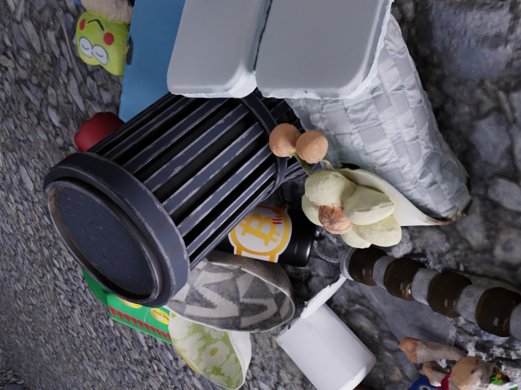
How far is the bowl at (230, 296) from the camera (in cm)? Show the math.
Edges: (178, 291), (294, 316)
Real size ≈ 14.8 cm
Apparent size = sqrt((294 - 178)^2 + (316 - 291)^2) = 119 px
Focal length ≈ 560 px
Depth = focal length * real size / apparent size = 560 * 14.8 / 119 = 69.6 cm
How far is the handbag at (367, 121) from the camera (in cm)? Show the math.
Edges: (391, 16), (445, 224)
Real size ≈ 16.6 cm
Apparent size = sqrt((445 - 391)^2 + (224 - 16)^2) = 215 px
Depth = focal length * real size / apparent size = 560 * 16.6 / 215 = 43.2 cm
